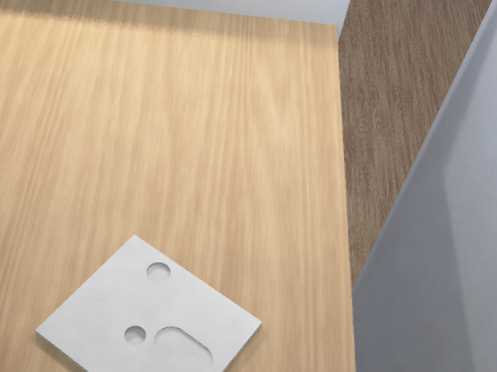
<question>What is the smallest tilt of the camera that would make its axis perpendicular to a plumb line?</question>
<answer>50°</answer>
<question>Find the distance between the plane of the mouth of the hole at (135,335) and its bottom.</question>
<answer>0.8 centimetres</answer>
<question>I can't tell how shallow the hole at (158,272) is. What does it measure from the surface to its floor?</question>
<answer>0.5 centimetres</answer>
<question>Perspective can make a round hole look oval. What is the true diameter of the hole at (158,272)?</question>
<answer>3.1 centimetres</answer>
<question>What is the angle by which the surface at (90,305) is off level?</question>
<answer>0°</answer>
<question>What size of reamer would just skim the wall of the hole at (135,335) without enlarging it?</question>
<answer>2.6 centimetres</answer>
